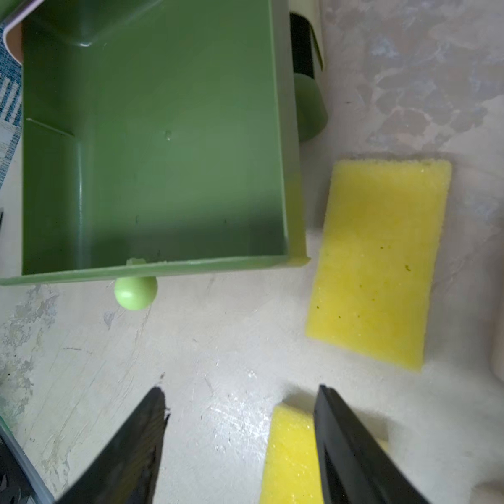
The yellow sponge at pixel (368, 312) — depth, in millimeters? about 173 mm
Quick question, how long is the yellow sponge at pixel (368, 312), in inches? about 4.5 in
